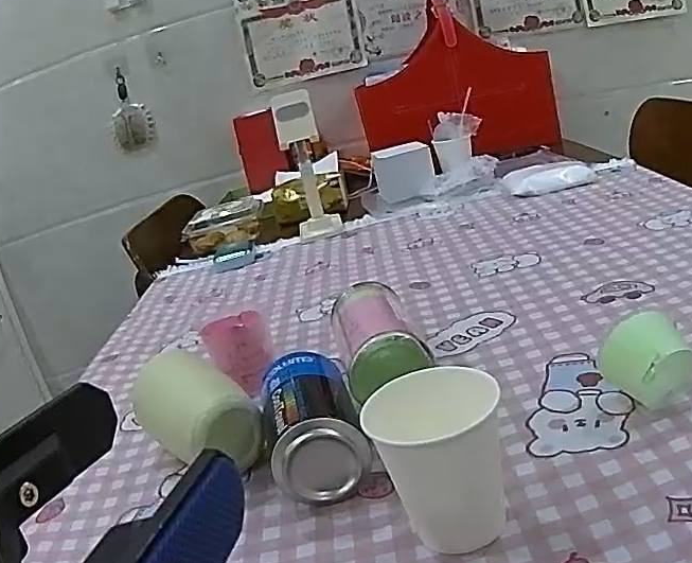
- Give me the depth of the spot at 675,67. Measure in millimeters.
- around 1476 millimeters
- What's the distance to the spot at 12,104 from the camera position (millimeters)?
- around 1516 millimeters
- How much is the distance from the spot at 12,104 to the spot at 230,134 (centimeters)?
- around 61.9 centimeters
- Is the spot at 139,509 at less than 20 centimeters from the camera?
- no
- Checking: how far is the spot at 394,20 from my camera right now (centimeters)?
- around 145.9 centimeters
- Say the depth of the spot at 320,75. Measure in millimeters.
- around 1502 millimeters
